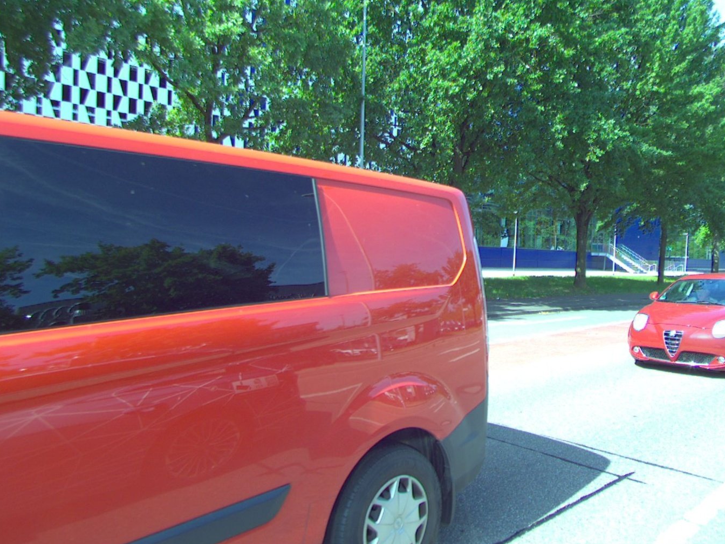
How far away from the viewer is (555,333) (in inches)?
470

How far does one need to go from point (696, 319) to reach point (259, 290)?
7.66 metres

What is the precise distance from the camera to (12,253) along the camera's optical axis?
1640mm

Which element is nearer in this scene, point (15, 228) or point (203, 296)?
point (15, 228)

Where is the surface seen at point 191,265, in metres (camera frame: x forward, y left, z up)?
(1.89, 0.60, 0.02)

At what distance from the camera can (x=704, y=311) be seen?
7.79m

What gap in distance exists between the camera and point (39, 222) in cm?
164

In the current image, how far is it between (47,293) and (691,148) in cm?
2663

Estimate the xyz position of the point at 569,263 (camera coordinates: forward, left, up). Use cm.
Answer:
(5292, -2051, 84)

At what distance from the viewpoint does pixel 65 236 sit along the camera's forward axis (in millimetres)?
1700

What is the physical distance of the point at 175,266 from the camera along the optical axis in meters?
1.92

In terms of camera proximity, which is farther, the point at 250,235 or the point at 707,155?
the point at 707,155

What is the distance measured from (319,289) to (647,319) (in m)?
7.68

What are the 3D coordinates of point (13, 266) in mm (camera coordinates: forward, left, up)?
(1540, 1002, 14)

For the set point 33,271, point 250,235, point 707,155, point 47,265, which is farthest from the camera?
point 707,155

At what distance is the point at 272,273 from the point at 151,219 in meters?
0.51

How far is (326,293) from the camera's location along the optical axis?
2.22 meters

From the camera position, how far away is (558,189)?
25.9 meters

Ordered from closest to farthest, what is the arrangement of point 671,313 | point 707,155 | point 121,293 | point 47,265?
1. point 47,265
2. point 121,293
3. point 671,313
4. point 707,155

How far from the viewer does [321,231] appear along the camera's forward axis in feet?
7.39

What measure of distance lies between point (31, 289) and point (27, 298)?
69 millimetres

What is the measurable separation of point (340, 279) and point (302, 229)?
0.86ft

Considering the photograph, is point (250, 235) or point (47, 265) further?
point (250, 235)
